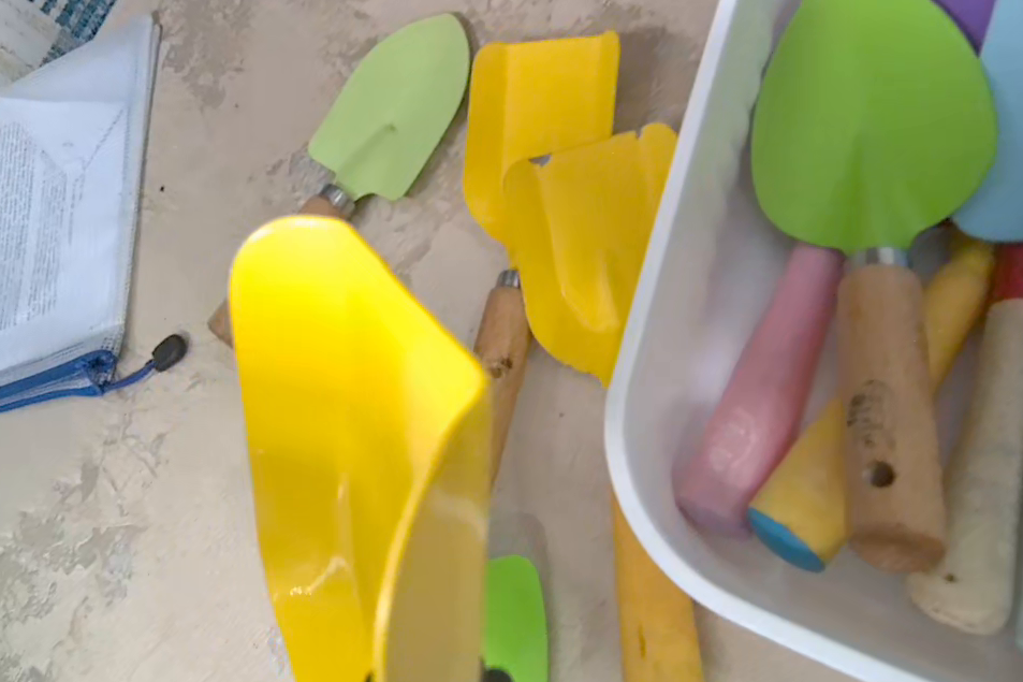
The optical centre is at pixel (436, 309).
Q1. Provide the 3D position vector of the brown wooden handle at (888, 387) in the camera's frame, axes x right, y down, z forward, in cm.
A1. [12.1, 2.1, 19.4]

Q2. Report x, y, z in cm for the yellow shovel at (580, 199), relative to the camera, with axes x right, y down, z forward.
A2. [5.8, -3.9, 29.0]

